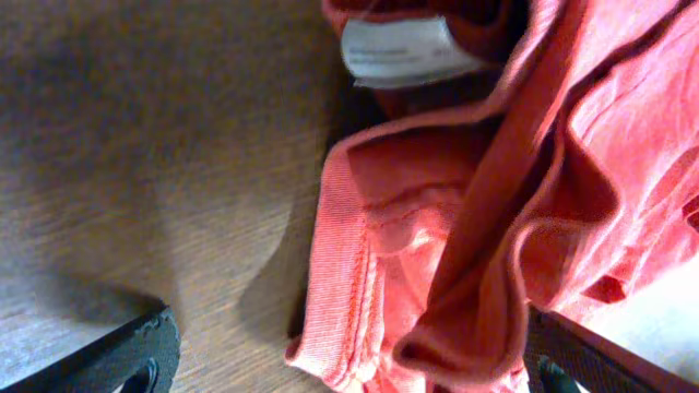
[request] Which way across the photo must the white care label be dragged so that it reaches the cloth at 508,201? Answer right or left.
[reply] Right.
[request] In this photo, which way must the white care label travel vertically to reach the cloth at 508,201: up or down?
[reply] Down.
